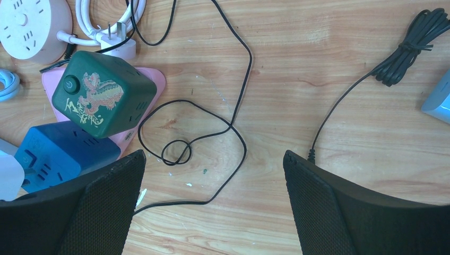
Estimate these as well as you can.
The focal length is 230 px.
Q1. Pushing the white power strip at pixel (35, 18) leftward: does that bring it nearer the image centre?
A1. No.

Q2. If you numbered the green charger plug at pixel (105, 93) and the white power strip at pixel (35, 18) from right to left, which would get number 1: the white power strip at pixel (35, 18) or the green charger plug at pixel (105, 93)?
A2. The green charger plug.

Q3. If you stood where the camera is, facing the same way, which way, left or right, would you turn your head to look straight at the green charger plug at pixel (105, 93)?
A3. Left.

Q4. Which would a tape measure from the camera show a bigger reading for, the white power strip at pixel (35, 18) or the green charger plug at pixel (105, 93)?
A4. The white power strip.

